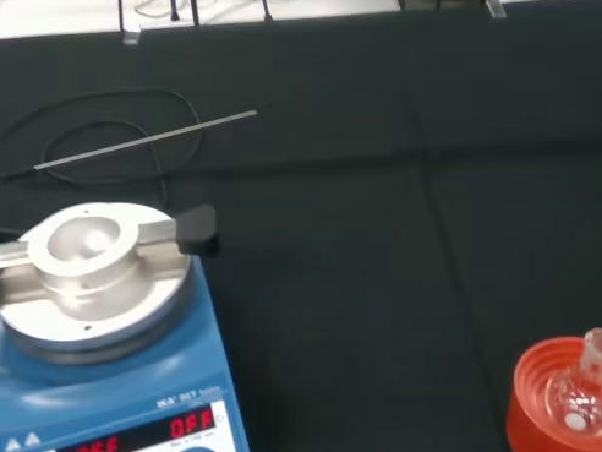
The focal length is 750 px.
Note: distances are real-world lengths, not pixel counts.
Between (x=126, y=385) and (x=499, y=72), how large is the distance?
0.609 m

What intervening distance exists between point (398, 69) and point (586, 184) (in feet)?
0.950

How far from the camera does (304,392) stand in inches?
22.71

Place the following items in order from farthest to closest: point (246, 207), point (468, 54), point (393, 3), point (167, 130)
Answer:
point (393, 3), point (468, 54), point (167, 130), point (246, 207)

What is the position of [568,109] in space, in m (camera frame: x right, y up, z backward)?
(0.302, 0.132, -0.840)

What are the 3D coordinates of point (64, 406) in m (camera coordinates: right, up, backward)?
(-0.155, -0.118, -0.501)

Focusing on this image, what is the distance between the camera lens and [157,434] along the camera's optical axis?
48.9 centimetres

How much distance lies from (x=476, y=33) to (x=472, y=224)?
380 millimetres

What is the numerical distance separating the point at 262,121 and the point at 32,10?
247.7 centimetres

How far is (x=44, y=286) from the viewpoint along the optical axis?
0.522 metres

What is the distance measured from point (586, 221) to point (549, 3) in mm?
457

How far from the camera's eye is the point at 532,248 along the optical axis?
679mm

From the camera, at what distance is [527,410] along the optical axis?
19.59 inches

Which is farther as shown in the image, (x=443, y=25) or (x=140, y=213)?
(x=443, y=25)

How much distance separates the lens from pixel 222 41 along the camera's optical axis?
1.000 metres

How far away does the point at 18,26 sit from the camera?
9.495 ft

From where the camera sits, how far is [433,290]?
647 millimetres

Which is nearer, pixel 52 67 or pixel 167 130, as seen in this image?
pixel 167 130

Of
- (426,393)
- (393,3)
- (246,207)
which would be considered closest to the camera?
(426,393)

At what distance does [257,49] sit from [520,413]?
630 mm

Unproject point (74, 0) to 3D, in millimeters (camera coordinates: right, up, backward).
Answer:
(-914, 910, -3037)

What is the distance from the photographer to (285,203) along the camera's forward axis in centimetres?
74.3

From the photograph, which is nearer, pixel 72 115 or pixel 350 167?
pixel 350 167
